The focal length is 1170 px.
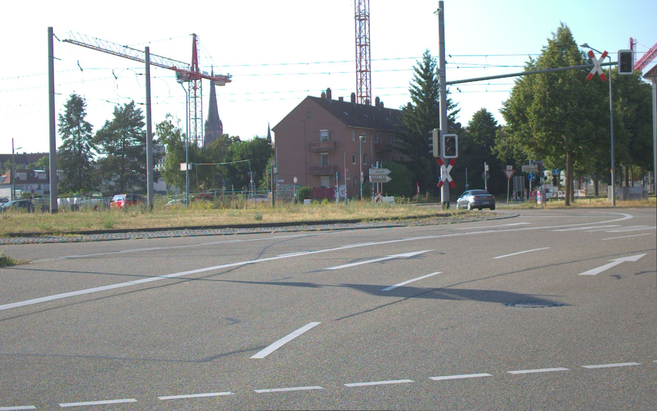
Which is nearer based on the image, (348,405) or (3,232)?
(348,405)

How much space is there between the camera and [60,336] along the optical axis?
38.3 ft

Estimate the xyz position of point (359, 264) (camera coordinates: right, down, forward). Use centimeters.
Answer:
(58, 112, 2085)

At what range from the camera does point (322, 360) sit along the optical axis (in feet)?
33.3

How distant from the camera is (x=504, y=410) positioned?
8006 mm

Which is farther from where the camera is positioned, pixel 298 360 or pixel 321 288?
pixel 321 288

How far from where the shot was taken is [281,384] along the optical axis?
9.04 metres

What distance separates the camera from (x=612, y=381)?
9.11 metres

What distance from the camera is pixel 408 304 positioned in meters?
14.7

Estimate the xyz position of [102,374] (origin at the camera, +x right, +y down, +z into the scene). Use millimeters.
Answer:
(-1811, 1385, 9473)

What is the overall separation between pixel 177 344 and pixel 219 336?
69cm

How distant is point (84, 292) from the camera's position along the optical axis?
16.3 meters

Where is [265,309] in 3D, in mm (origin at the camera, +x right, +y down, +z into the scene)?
(-739, 1300, 14258)

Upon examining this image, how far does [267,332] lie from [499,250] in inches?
495

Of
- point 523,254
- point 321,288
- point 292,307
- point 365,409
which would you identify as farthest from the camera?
point 523,254

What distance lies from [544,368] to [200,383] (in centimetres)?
285

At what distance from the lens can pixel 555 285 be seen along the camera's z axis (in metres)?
17.0

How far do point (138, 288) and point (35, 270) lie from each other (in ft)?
11.9

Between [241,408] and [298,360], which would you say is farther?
[298,360]

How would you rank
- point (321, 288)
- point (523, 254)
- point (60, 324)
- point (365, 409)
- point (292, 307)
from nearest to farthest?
1. point (365, 409)
2. point (60, 324)
3. point (292, 307)
4. point (321, 288)
5. point (523, 254)

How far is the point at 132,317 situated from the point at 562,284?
6666 mm

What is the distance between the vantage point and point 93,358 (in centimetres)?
1026

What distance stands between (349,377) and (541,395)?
161cm
